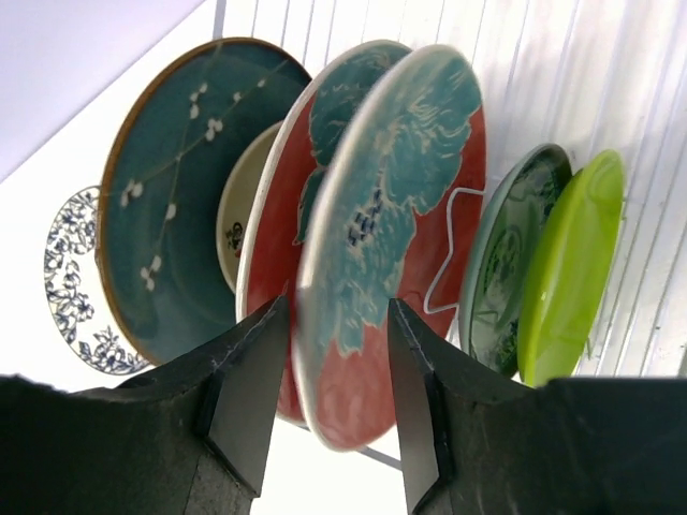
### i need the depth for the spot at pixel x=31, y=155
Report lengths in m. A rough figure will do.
About 0.54 metres from the camera.

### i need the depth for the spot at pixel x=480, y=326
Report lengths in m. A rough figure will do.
About 0.22 metres from the camera.

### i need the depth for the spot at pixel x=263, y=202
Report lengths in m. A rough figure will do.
About 0.15 metres from the camera.

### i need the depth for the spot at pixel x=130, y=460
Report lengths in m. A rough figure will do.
About 0.05 metres from the camera.

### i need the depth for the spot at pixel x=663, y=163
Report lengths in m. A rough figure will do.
About 0.28 metres from the camera.

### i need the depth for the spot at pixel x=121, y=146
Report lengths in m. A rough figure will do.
About 0.19 metres from the camera.

